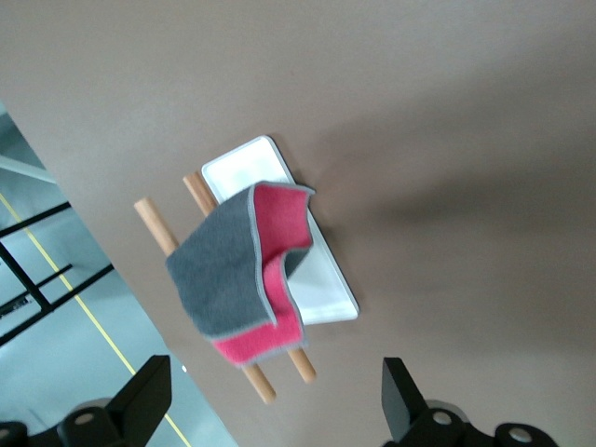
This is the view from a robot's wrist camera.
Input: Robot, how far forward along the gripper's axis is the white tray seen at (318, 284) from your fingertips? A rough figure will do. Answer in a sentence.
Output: The forward distance from the fingertips along the tool axis to the white tray seen at (318, 284) is 28 cm.
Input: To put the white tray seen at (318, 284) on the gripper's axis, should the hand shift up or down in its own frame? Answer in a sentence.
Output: To aim directly at the white tray seen at (318, 284), the end effector must shift, in its own frame, down.
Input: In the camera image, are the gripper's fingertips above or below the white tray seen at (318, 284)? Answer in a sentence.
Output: The gripper's fingertips appear below the white tray seen at (318, 284) in the camera image.
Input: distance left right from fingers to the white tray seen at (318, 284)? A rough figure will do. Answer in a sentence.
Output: Relative to the jaws, the side-to-side position of the white tray seen at (318, 284) is 3 cm right.
